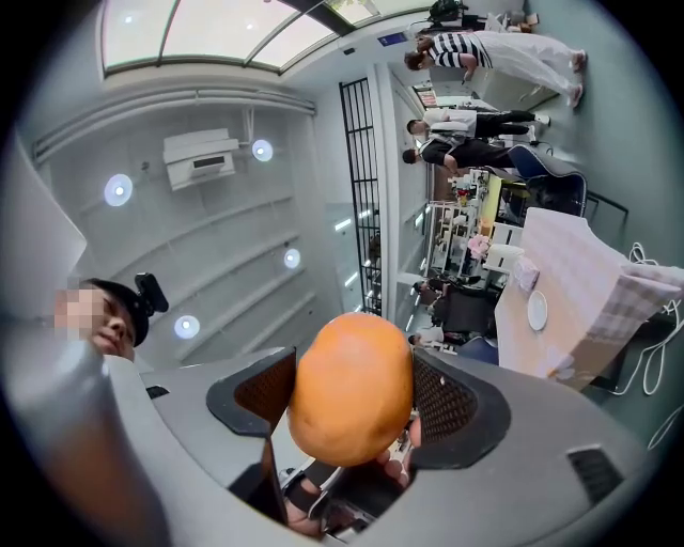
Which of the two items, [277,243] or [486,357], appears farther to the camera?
[277,243]

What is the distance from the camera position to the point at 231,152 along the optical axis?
2760 millimetres

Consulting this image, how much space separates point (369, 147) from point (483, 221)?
316.6 centimetres

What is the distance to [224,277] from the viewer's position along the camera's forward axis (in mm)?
3671

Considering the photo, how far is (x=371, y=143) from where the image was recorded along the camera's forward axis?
10.314 feet

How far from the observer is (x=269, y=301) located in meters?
4.835

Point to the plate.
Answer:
(539, 311)

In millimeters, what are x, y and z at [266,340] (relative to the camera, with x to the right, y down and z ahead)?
(-2654, 2240, 4732)

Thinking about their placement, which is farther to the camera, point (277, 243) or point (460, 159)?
point (277, 243)

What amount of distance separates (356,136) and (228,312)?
5.669 meters

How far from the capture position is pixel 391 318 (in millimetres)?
5106

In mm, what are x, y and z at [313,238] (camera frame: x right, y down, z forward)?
(-1183, -1155, 5472)

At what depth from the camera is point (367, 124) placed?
2.930 meters

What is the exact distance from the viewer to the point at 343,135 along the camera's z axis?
10.936ft

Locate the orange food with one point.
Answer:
(350, 384)

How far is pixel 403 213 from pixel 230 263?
4.738 meters

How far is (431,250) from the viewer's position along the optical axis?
356.8cm

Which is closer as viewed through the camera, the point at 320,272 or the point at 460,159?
the point at 460,159

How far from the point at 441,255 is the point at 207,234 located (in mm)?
5599
